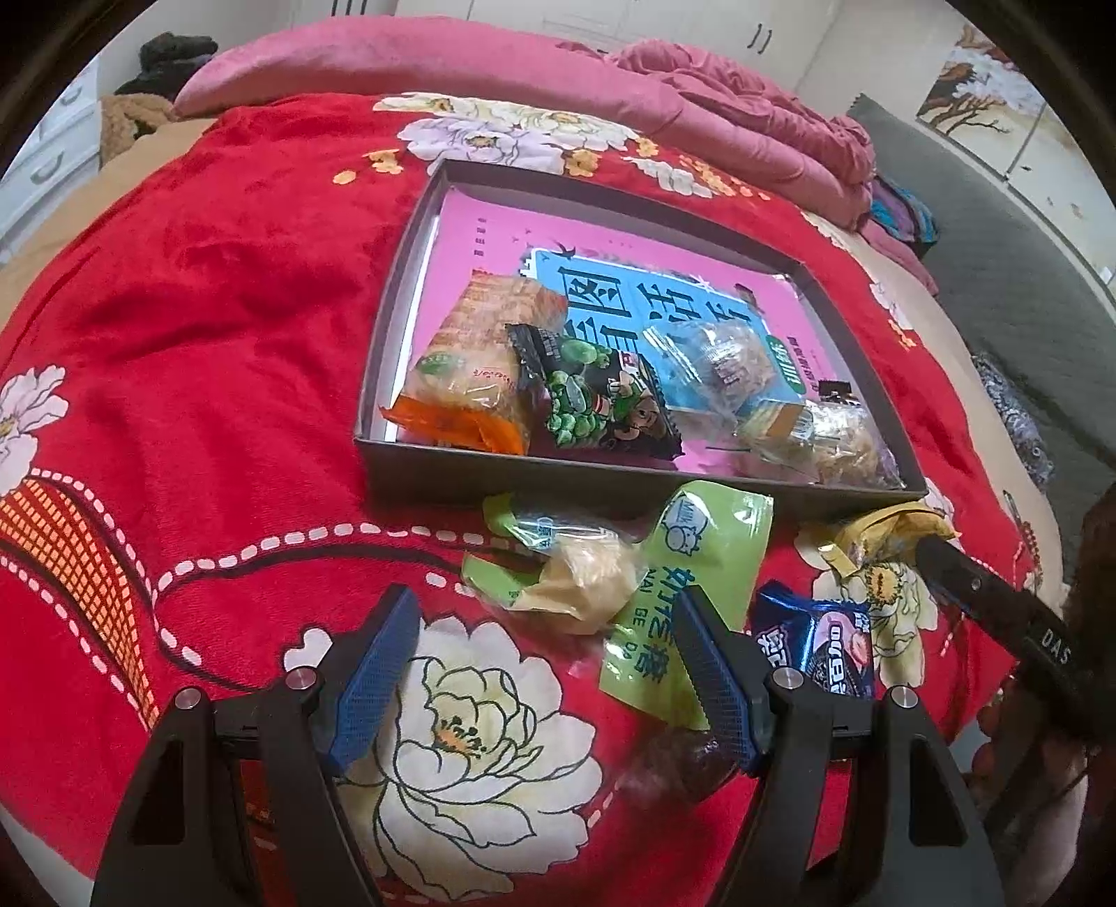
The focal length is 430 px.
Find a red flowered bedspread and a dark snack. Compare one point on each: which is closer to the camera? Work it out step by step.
Red flowered bedspread: at (192, 530), depth ~ 10.1 cm
Dark snack: at (602, 395), depth ~ 14.3 cm
Depths: 10.1 < 14.3
Closer: red flowered bedspread
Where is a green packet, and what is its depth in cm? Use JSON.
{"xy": [711, 534], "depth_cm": 12.6}
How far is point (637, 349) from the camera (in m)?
0.21
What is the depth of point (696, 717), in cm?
11.4
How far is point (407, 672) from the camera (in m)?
0.11
